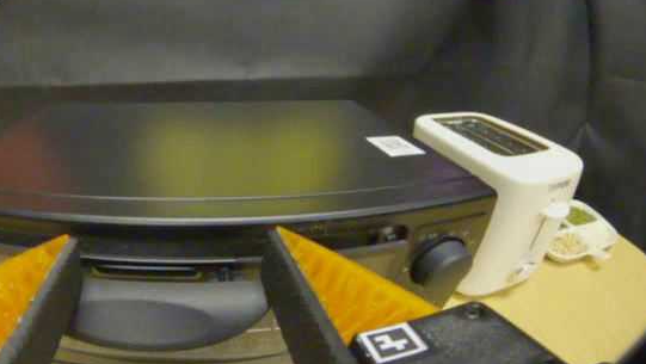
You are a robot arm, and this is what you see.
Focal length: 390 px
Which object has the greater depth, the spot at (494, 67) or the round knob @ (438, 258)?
spot at (494, 67)
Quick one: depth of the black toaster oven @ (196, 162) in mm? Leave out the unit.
209
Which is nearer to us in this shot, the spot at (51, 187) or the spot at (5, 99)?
spot at (51, 187)
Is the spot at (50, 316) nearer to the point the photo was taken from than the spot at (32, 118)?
yes
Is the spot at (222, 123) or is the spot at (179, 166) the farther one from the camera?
spot at (222, 123)
